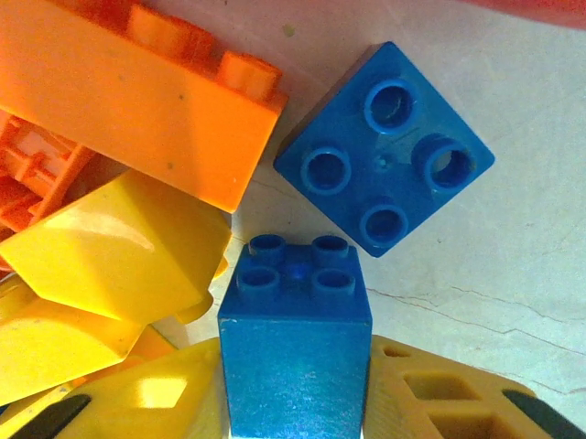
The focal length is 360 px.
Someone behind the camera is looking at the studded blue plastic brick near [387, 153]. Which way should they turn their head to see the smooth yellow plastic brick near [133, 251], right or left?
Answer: left
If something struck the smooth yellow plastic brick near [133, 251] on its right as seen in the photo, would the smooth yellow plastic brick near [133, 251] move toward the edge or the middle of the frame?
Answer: the edge
